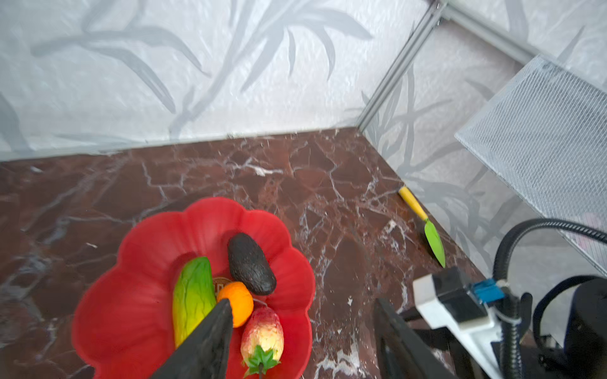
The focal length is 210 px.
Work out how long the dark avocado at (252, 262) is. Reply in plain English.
About 9 centimeters, I think.
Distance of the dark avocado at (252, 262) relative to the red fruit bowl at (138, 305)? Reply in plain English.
Around 13 centimeters.
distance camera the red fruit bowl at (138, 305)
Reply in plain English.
Looks like 25 centimeters.
